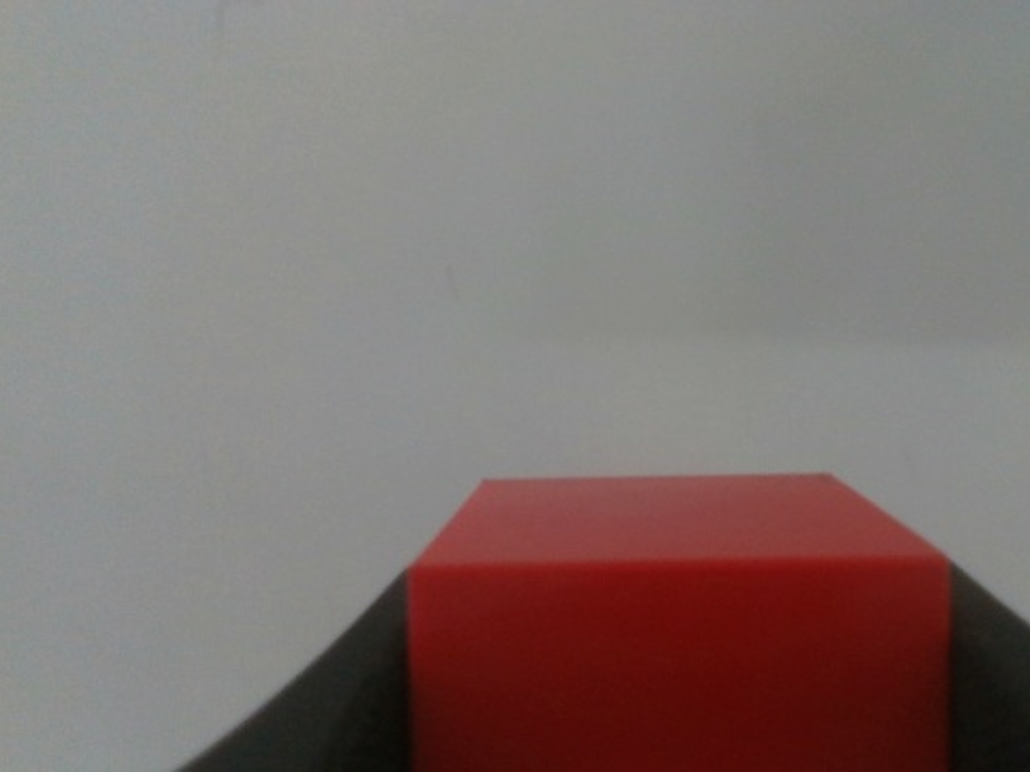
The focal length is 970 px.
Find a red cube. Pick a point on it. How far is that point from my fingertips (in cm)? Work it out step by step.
Where the fingertips would meet: pixel (680, 638), depth ≈ 11.9 cm
Red cube: pixel (674, 622), depth ≈ 10.2 cm
Ahead = object depth − fingertip depth = 10.2 − 11.9 = -1.7 cm
Right of the fingertips ≈ -0.1 cm
Down from the fingertips ≈ -0.6 cm
Total distance = √(ahead² + right² + down²) = √((-1.7)² + (-0.1)² + (-0.6)²) = 1.8 cm
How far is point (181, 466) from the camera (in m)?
0.203
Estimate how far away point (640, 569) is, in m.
0.103
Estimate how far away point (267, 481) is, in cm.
20.4
